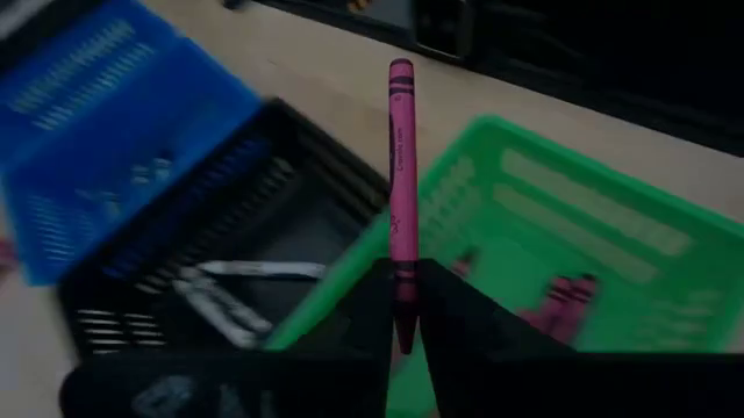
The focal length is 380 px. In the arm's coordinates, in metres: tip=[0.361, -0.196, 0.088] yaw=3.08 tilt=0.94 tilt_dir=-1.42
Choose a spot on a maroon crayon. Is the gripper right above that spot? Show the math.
Maroon crayon: at (400, 203)
Where the gripper would land: (409, 277)
Error right in the picture ≈ 0.003 m
Error up in the picture ≈ 0.013 m
Picture right, in the arm's axes = (cos(yaw), sin(yaw)) = (cos(3.08), sin(3.08)) = (-0.998, 0.062)
Picture up, in the arm's axes = (-sin(yaw), cos(yaw)) = (-0.062, -0.998)
Move = error right × picture right + error up × picture up = 0.003 × (-0.998, 0.062) + 0.013 × (-0.062, -0.998) = (-0.004, -0.013) m
Goal = tip + move = (0.361, -0.196) + (-0.004, -0.013) = (0.357, -0.209) m
Distance to move = √((-0.004)² + (-0.013)²) = 0.014 m
Lined up (within 0.02 m)? 0.014 < 0.02, so yes
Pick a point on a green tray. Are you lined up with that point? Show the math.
Green tray: at (605, 251)
Where the gripper would land: (409, 277)
Error right in the picture ≈ 0.077 m
Error up in the picture ≈ 0.033 m
Picture right, in the arm's axes = (cos(yaw), sin(yaw)) = (cos(3.08), sin(3.08)) = (-0.998, 0.062)
Picture up, in the arm's axes = (-sin(yaw), cos(yaw)) = (-0.062, -0.998)
Move = error right × picture right + error up × picture up = 0.077 × (-0.998, 0.062) + 0.033 × (-0.062, -0.998) = (-0.079, -0.028) m
Goal = tip + move = (0.361, -0.196) + (-0.079, -0.028) = (0.282, -0.224) m
Distance to move = √((-0.079)² + (-0.028)²) = 0.084 m
Lined up (within 0.02 m)? 0.084 ≥ 0.02, so no
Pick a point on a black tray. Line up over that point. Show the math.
Black tray: at (152, 295)
Where the gripper would land: (409, 277)
Error right in the picture ≈ -0.169 m
Error up in the picture ≈ 0.035 m (as if seen from straight overhead; perspective puts the point's pixel below the landing spot)
Picture right, in the arm's axes = (cos(yaw), sin(yaw)) = (cos(3.08), sin(3.08)) = (-0.998, 0.062)
Picture up, in the arm's axes = (-sin(yaw), cos(yaw)) = (-0.062, -0.998)
Move = error right × picture right + error up × picture up = -0.169 × (-0.998, 0.062) + 0.035 × (-0.062, -0.998) = (0.166, -0.045) m
Goal = tip + move = (0.361, -0.196) + (0.166, -0.045) = (0.527, -0.241) m
Distance to move = √(0.166² + (-0.045)²) = 0.172 m
Lined up already (within 0.02 m)? 0.172 ≥ 0.02, so no
